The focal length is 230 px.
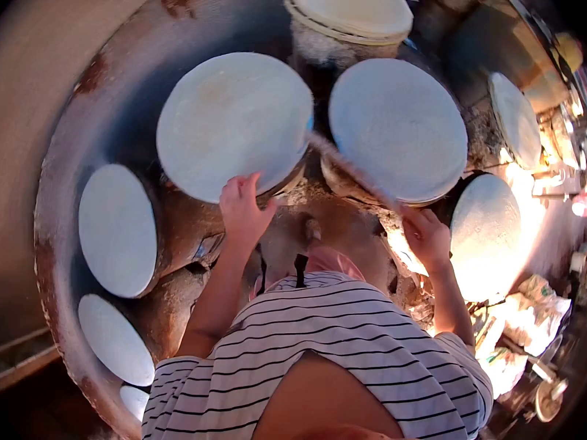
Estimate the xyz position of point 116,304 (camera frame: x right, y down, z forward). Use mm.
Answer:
(-534, 267, 495)

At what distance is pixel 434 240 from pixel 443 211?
27.5 cm

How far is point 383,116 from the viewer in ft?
1.466

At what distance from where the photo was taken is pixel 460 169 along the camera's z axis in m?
0.450

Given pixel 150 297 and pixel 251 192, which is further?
pixel 150 297

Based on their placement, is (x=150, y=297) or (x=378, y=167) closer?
(x=378, y=167)

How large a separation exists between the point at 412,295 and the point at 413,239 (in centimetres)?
79.2

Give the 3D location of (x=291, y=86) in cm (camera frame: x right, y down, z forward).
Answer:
(-0.1, -29.3, 43.3)

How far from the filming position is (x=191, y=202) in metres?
0.669

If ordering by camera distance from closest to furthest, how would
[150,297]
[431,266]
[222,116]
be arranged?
[431,266]
[222,116]
[150,297]

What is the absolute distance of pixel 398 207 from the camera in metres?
0.404

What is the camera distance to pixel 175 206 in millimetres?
580

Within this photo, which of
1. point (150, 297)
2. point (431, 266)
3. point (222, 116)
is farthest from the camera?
point (150, 297)

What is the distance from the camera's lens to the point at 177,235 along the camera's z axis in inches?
22.48

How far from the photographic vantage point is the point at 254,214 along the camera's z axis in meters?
0.394

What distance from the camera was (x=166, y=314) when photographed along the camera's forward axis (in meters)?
0.656

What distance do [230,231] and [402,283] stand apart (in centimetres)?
105.6

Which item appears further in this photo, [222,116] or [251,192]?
[222,116]

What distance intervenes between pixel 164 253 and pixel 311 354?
1.451ft

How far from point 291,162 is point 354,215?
0.928 meters

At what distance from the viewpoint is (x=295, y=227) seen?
4.168 feet

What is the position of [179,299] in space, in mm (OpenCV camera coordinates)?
(-443, 317, 769)

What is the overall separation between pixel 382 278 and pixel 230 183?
3.964 feet
